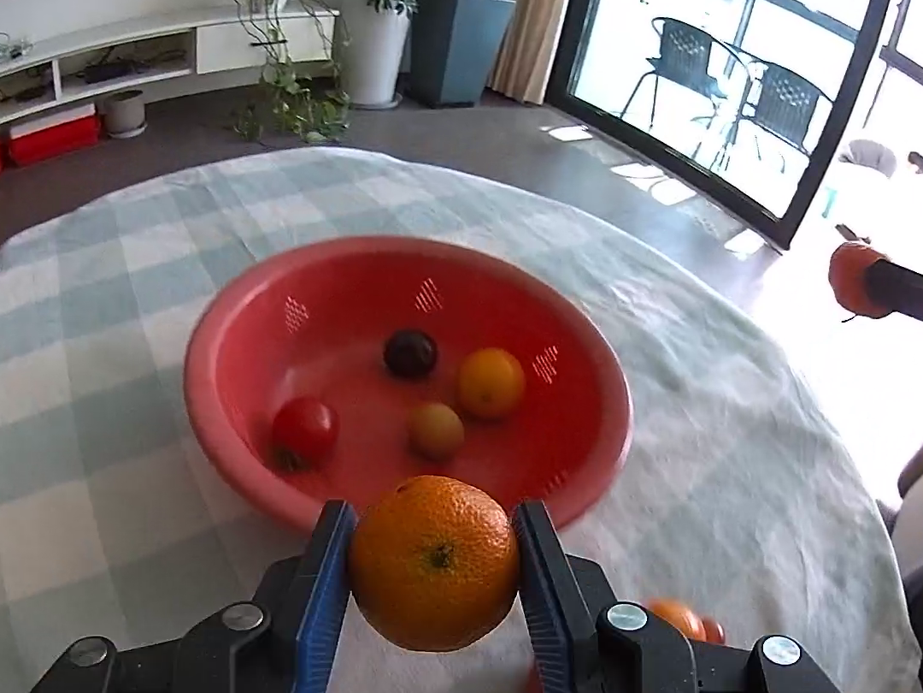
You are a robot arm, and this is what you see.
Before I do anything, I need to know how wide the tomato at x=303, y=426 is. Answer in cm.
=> The tomato at x=303, y=426: about 3.1 centimetres.
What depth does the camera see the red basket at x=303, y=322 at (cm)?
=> Maybe 27.9 centimetres.
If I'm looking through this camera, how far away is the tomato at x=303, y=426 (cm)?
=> It's about 23.0 centimetres away.
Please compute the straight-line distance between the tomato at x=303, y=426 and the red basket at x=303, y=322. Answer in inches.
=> About 2.8 inches, straight-line.
